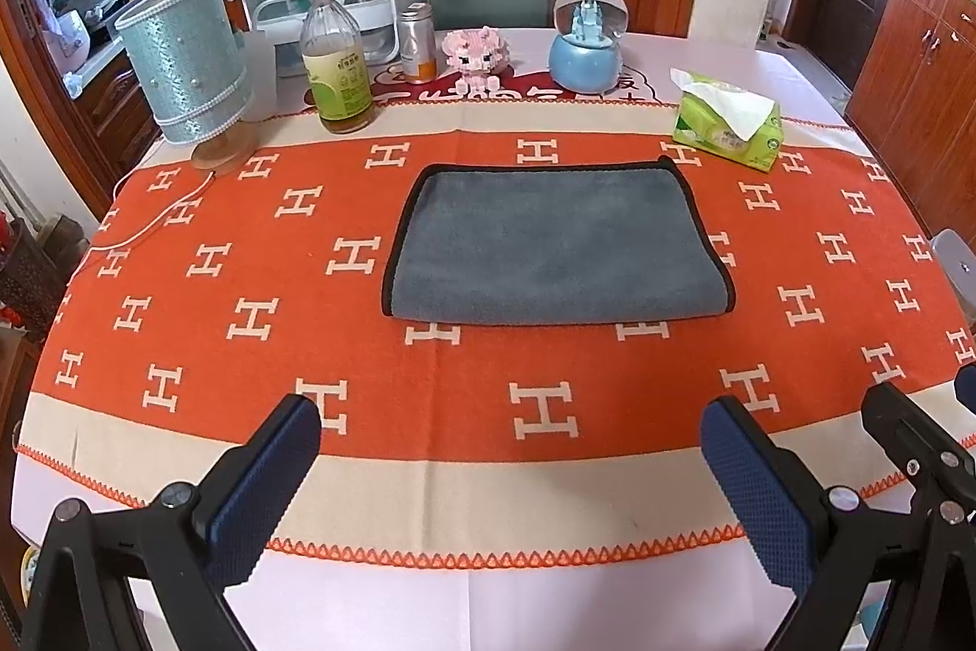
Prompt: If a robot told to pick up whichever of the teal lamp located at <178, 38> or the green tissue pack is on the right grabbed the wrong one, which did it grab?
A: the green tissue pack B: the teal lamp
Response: B: the teal lamp

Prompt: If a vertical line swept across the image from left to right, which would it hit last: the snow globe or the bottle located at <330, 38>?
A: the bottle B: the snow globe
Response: B: the snow globe

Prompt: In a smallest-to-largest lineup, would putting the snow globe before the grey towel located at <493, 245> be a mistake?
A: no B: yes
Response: A: no

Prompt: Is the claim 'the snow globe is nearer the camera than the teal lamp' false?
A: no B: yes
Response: B: yes

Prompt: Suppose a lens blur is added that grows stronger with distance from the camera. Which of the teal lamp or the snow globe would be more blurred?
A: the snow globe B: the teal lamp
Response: A: the snow globe

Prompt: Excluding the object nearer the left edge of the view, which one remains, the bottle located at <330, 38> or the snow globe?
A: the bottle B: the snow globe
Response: B: the snow globe

